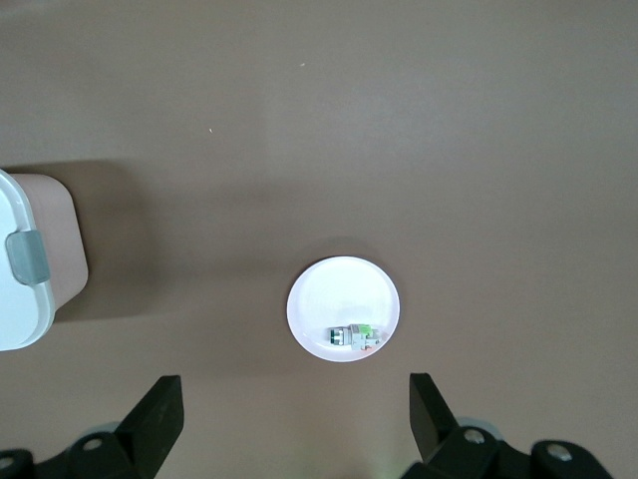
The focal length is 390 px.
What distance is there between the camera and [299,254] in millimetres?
626

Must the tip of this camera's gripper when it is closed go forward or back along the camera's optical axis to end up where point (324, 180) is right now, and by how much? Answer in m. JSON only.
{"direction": "forward", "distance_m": 0.436}

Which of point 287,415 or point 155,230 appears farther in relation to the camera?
point 287,415

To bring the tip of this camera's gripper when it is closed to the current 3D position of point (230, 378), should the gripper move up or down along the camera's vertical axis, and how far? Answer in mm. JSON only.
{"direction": "down", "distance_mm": 181}

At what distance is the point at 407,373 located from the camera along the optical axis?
67.6 cm

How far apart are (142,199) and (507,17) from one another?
60.9 centimetres

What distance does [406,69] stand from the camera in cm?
56.5

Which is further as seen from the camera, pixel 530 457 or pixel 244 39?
pixel 244 39

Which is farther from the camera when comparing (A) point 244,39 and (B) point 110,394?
(B) point 110,394

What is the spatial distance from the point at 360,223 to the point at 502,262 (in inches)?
9.72

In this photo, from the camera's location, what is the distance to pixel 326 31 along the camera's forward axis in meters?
0.552

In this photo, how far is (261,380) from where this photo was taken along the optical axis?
0.675 metres

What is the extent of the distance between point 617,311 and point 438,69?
0.512m

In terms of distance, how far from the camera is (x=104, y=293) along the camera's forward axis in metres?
0.635

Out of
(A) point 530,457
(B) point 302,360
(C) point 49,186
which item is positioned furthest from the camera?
(B) point 302,360

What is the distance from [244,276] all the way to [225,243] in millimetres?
62

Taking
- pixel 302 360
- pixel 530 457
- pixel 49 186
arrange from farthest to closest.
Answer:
1. pixel 302 360
2. pixel 49 186
3. pixel 530 457

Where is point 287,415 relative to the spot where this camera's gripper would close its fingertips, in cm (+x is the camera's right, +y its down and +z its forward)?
(-4.9, 25.4, 52.8)

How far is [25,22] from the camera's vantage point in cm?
54.4

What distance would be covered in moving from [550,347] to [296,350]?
44.5 centimetres

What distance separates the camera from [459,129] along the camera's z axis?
58.6cm

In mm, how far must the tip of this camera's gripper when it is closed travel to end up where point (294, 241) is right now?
462

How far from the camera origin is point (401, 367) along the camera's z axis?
67.4 cm

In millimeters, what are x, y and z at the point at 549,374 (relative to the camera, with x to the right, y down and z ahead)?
(408, 238, 682)

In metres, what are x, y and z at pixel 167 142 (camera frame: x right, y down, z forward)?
(-0.232, -0.150, 0.583)

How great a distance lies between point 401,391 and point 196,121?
0.566 m

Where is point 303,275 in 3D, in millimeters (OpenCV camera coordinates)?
(-28, 55, 616)
